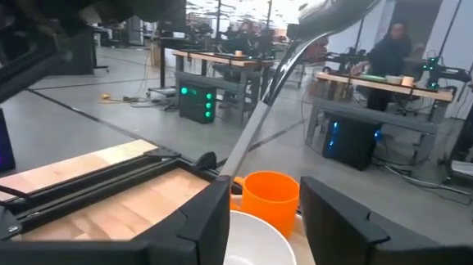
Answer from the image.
How much further along its pointing direction must the tool tip go to reach the level of the white bowl at 254,253?
(A) 8 cm
(B) 15 cm
Answer:
(B) 15 cm
In the wrist camera's image, what's the vertical gap between the white bowl at 254,253 and the gripper's pointing direction?
(A) 17 cm up
(B) 17 cm down
Answer:
(B) 17 cm down
